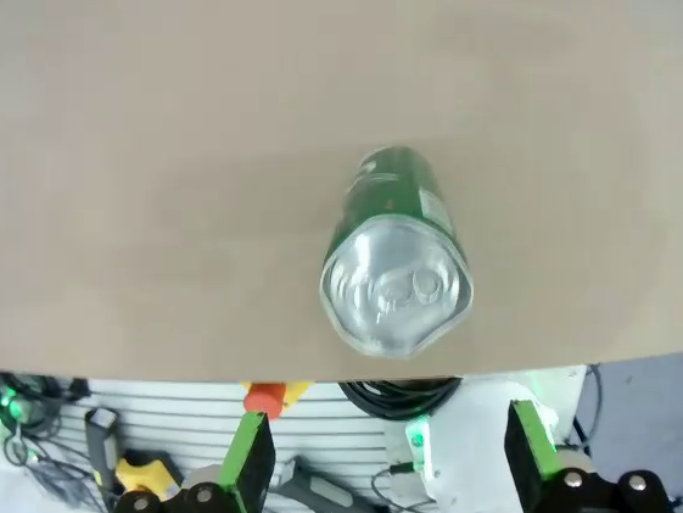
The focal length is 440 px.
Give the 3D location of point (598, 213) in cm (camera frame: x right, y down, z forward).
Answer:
(16.8, -3.0, 25.7)

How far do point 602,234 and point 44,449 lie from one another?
0.85 m

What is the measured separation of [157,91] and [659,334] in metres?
0.41

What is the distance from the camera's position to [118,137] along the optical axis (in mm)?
280

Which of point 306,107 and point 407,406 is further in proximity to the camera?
point 407,406

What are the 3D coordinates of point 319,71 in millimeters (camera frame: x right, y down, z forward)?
(-13, -109, 247)

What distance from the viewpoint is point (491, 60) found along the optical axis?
23.0 centimetres

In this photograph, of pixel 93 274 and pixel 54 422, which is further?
pixel 54 422

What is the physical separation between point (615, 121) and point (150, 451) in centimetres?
71.5

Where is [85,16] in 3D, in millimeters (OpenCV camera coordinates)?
(-179, -172, 244)

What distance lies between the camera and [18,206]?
0.32m

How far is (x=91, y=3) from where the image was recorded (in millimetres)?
240

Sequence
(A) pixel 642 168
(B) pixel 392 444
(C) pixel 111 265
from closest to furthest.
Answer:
(A) pixel 642 168 < (C) pixel 111 265 < (B) pixel 392 444

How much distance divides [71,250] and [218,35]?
0.21 meters

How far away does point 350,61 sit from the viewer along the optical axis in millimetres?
242

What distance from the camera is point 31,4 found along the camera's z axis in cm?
24.1

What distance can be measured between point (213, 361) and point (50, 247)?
0.18m

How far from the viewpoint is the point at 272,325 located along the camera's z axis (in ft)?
1.08

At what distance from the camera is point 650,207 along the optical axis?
248 mm

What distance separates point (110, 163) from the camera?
289mm

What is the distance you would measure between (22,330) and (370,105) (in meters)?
0.41

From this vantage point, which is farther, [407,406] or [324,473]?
[324,473]

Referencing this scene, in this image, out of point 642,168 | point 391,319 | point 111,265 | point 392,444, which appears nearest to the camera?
point 391,319
